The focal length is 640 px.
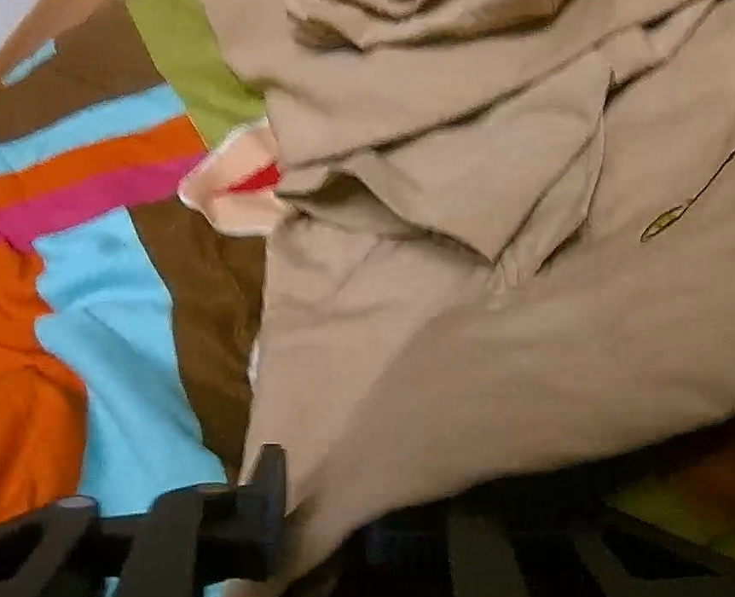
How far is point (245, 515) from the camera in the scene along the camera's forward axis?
0.10 m

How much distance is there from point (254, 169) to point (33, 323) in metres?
0.16

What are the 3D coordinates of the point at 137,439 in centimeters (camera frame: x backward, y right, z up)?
(-26.4, -10.1, -6.2)

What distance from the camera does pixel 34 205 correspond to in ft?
1.34

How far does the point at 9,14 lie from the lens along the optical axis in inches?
24.15

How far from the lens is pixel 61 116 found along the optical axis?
460 millimetres

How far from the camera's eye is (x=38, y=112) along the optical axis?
0.46 metres

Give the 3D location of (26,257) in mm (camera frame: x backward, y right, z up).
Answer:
(-382, -226, 29)

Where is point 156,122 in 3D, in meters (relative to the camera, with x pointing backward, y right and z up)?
(-0.433, -0.151, 0.129)

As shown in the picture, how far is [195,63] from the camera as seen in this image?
1.475ft

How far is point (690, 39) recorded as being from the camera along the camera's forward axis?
0.768 ft

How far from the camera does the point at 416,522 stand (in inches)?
3.92

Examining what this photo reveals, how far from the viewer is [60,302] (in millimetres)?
346
